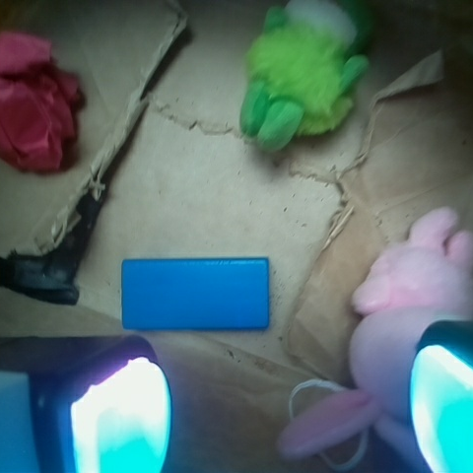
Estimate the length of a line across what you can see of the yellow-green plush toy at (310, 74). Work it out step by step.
Physical size ≈ 4.3 cm
Endpoints: (247, 68), (358, 80)
Size in pixels = √((358 − 247)² + (80 − 68)²) = 112 px
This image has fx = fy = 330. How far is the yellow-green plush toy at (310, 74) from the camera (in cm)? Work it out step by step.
Distance = focal length × physical size ÷ size in pixels = 330 × 4.3 ÷ 112 = 12.7 cm
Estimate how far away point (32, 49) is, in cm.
12.3
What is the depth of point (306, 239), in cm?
15.4
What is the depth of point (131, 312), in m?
0.138
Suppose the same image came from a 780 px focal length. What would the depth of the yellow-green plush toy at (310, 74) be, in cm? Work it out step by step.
Distance = focal length × physical size ÷ size in pixels = 780 × 4.3 ÷ 112 = 29.9 cm
